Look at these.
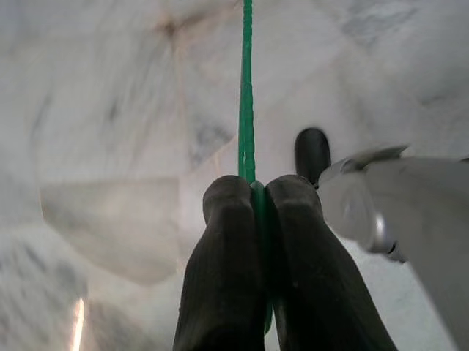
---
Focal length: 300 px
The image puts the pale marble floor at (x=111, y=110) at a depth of 652 millimeters.
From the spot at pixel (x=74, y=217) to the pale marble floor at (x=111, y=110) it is 275 millimeters.
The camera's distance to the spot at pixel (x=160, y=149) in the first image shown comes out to 650 millimeters.
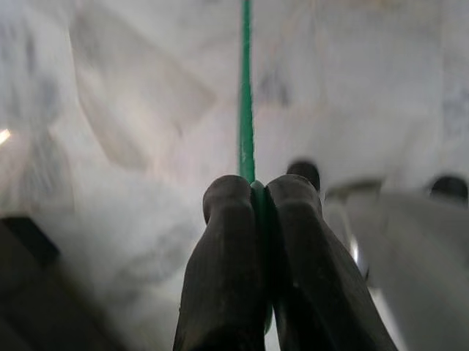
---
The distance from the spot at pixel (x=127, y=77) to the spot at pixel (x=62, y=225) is 384 millimeters.
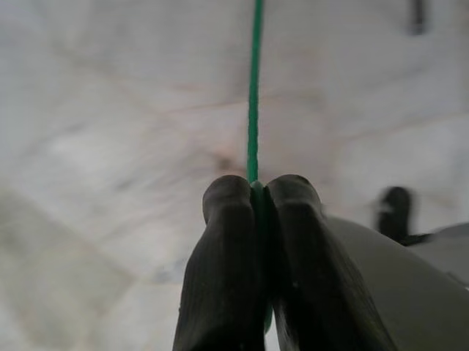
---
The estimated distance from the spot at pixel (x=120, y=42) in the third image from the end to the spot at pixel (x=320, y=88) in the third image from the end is 431 millimeters.
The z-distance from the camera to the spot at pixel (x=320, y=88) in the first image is 590 millimeters.
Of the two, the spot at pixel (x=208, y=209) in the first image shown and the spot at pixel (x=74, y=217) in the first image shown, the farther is the spot at pixel (x=74, y=217) in the first image shown.
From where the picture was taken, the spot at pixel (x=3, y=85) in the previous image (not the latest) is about 657 millimeters away.
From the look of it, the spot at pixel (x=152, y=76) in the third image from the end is 629 millimeters from the camera.
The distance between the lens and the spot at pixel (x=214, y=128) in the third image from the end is 626 millimeters.
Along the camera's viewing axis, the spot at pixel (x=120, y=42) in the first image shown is 628 millimeters out.
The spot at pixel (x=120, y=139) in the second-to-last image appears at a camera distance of 647 millimeters.
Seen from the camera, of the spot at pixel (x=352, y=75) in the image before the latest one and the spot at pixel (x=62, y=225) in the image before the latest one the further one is the spot at pixel (x=62, y=225) in the image before the latest one.
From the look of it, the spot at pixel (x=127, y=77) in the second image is 628 millimeters from the camera.
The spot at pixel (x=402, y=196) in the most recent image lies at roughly 603 millimeters from the camera.
